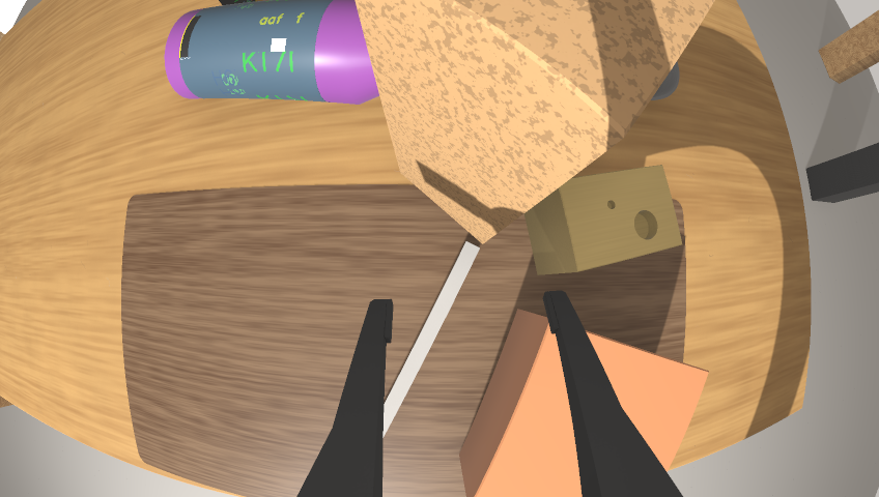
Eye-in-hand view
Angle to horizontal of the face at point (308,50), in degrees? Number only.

36

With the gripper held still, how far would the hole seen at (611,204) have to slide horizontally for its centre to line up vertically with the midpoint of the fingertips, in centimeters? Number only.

8.3

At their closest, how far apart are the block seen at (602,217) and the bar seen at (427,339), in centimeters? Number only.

3.3

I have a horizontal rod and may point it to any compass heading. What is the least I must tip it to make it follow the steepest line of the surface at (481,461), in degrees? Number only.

90

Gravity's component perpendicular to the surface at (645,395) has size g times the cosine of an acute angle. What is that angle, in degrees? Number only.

0

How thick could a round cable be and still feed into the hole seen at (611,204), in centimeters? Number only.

0.4

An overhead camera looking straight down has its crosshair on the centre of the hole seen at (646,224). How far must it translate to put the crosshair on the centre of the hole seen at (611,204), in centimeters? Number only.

2.2

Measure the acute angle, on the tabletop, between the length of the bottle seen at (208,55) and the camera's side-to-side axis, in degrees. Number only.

9

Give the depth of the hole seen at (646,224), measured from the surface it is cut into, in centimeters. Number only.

0.8

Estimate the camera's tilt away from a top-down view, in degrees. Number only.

6

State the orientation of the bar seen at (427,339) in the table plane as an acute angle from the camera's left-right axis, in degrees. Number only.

64

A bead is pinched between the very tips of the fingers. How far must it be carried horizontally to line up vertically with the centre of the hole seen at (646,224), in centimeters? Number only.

9.7

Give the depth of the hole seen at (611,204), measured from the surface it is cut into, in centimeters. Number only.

0.4

